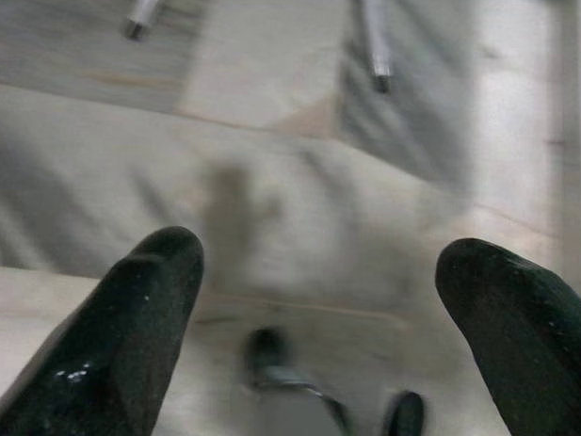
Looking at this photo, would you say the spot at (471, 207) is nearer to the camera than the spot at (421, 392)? nope
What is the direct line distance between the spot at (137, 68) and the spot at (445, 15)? 68.9 cm
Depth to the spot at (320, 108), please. 76.2 cm
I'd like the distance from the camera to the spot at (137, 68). 79.1 cm
